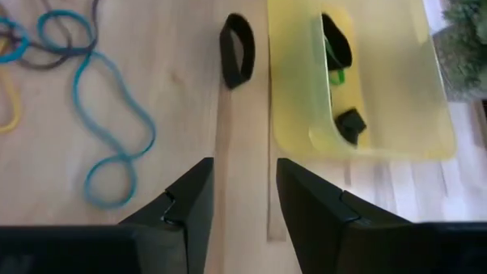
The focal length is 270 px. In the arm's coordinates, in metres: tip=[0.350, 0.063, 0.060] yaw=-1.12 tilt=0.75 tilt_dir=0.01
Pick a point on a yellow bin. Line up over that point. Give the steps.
Yellow bin: pixel (392, 88)
Spot straight below the gripper: (202, 185)
Offset right in the picture ≈ 0.173 m
Offset up in the picture ≈ 0.091 m
Picture right, in the arm's axes = (cos(yaw), sin(yaw)) = (cos(-1.12), sin(-1.12)) = (0.436, -0.900)
Picture up, in the arm's axes = (-sin(yaw), cos(yaw)) = (0.900, 0.436)
Move = offset right · picture right + offset up · picture up = 0.173 · (0.436, -0.900) + 0.091 · (0.900, 0.436) = (0.157, -0.116) m
Target = tip + move = (0.350, 0.063) + (0.157, -0.116) = (0.507, -0.053) m
Distance to move = √(0.157² + (-0.116)²) = 0.195 m
Lined up to begin with (within 0.02 m)? 0.195 ≥ 0.02, so no
